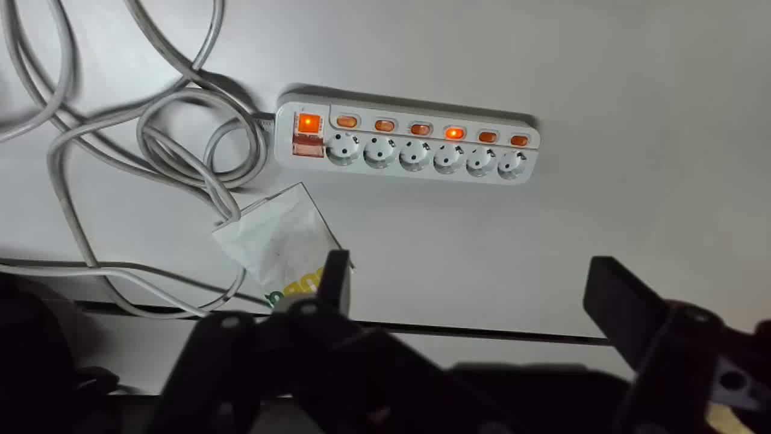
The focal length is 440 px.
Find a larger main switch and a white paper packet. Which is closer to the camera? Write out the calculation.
Larger main switch: pixel (309, 123), depth ≈ 47.3 cm
White paper packet: pixel (274, 241), depth ≈ 56.2 cm
Compare the depths: 47.3 < 56.2
Answer: larger main switch
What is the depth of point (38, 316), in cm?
52.9
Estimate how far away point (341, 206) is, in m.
0.568
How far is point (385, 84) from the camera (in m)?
0.502
